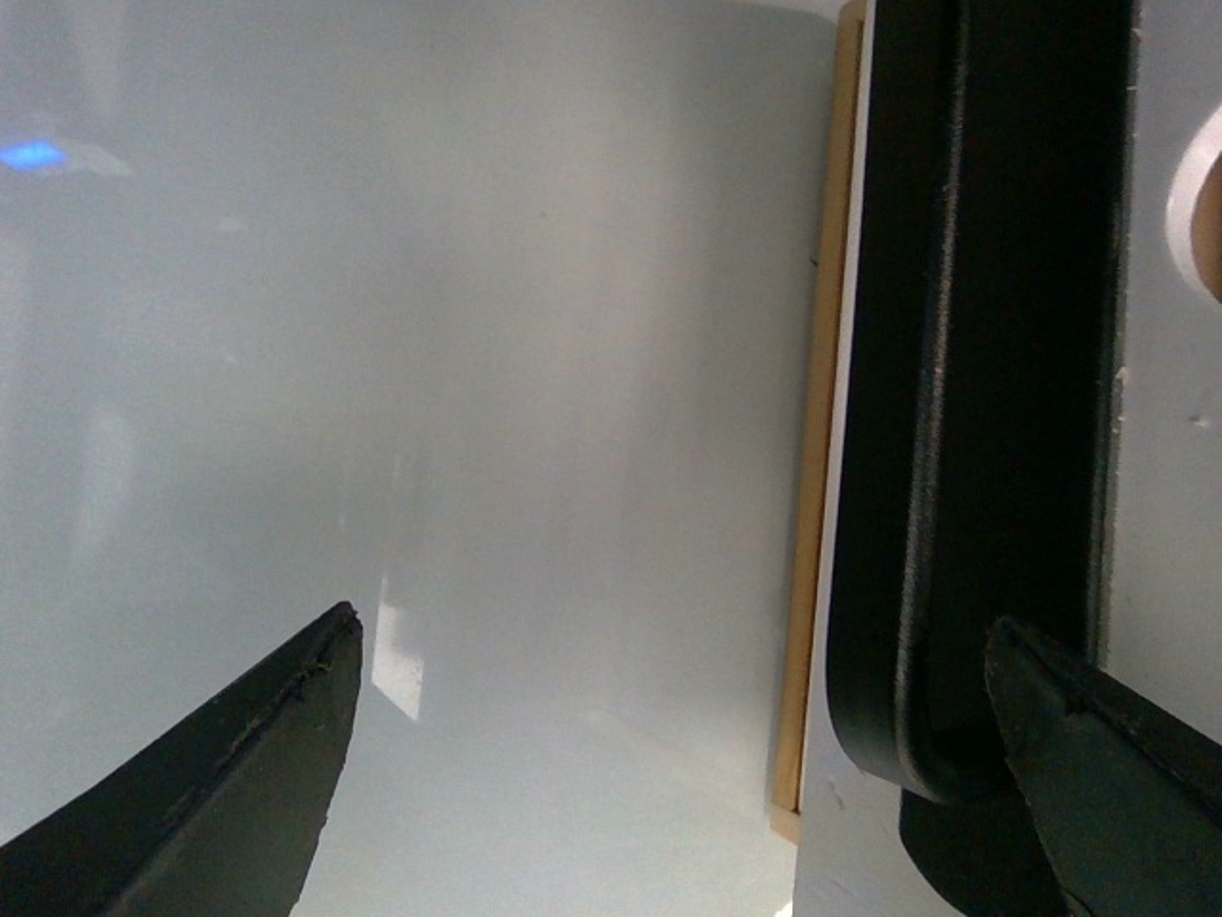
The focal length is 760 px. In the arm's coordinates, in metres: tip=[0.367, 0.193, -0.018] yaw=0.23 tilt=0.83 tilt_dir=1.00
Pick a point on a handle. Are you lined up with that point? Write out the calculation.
Handle: pixel (957, 381)
Spot straight below the gripper: (316, 543)
Error right in the picture ≈ 0.032 m
Error up in the picture ≈ 0.035 m
Picture right, in the arm's axes = (cos(yaw), sin(yaw)) = (cos(0.23), sin(0.23)) = (0.974, 0.228)
Picture up, in the arm's axes = (-sin(yaw), cos(yaw)) = (-0.228, 0.974)
Move = error right × picture right + error up × picture up = 0.032 × (0.974, 0.228) + 0.035 × (-0.228, 0.974) = (0.023, 0.041) m
Target = tip + move = (0.367, 0.193) + (0.023, 0.041) = (0.390, 0.234) m
Distance to move = √(0.023² + 0.041²) = 0.047 m
Lined up (within 0.02 m)? 0.047 ≥ 0.02, so no
